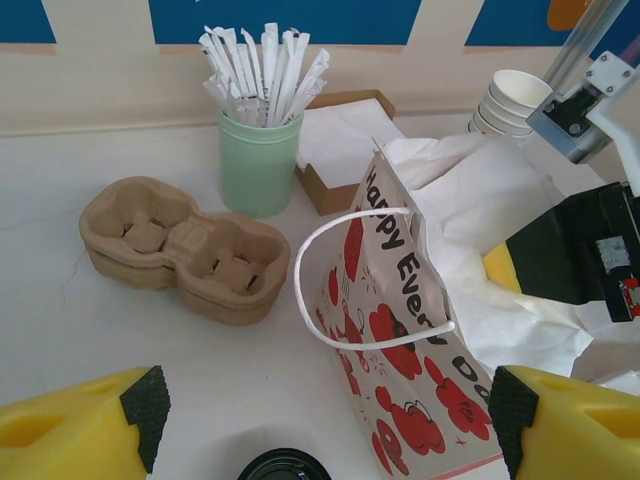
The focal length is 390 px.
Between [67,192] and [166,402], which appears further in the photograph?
[67,192]

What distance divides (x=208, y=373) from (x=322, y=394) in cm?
12.5

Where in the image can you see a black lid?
[285,466]

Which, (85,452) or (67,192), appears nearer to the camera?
(85,452)

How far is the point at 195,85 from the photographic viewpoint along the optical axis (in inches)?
24.89

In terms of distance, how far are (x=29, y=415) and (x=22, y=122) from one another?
68.8cm

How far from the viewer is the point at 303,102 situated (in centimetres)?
43.9

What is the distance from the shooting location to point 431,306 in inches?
8.51

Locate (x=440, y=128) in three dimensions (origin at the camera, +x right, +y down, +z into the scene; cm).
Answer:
(23.7, -22.0, 77.7)

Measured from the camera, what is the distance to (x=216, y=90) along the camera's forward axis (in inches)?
16.57

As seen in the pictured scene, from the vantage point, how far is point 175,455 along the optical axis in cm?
37.1

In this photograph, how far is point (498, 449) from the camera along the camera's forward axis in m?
0.222

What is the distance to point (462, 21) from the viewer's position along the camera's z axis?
2.261 feet

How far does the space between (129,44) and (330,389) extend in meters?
0.538

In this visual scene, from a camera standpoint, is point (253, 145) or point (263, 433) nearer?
point (263, 433)

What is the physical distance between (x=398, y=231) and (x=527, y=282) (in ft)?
0.288

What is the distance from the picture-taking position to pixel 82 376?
1.308 feet

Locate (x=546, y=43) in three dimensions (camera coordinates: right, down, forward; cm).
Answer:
(45.9, -39.9, 79.1)
